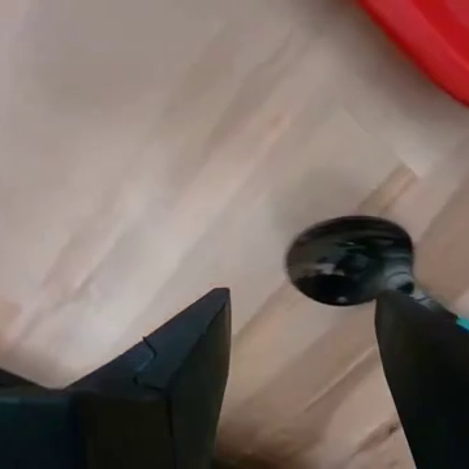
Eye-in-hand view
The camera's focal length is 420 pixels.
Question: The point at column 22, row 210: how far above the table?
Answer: 0 cm

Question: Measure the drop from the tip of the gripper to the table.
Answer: 6 cm

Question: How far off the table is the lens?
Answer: 15 cm

